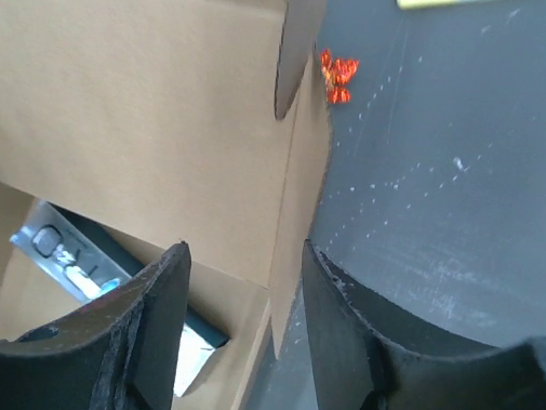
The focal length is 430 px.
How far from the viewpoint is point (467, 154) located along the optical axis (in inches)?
12.71

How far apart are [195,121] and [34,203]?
25.0 centimetres

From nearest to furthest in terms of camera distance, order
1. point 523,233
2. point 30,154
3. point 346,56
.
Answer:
point 30,154, point 523,233, point 346,56

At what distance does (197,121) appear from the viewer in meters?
0.21

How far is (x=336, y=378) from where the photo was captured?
0.09 meters

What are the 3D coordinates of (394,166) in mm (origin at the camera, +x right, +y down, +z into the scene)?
(94, -30, 332)

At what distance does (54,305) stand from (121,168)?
198 mm

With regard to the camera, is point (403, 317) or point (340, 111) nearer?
point (403, 317)

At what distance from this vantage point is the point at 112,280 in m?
0.32

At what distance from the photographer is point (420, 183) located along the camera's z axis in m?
0.33

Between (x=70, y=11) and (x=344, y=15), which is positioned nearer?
(x=70, y=11)

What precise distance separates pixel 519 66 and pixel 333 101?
13.9cm

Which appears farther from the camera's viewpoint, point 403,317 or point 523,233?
point 523,233

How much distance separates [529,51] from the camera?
1.043 feet

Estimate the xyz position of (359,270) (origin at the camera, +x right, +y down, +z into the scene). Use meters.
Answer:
(0.067, 0.051, 0.333)

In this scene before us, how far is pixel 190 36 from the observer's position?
177 millimetres

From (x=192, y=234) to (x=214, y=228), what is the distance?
0.067 feet

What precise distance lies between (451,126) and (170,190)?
0.22 m

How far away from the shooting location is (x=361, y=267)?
333 mm

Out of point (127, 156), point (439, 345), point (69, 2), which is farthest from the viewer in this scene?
point (127, 156)

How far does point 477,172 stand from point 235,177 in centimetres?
19.7

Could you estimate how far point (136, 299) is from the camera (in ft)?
0.30

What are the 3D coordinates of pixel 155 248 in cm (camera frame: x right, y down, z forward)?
(-10.0, 3.7, 35.8)
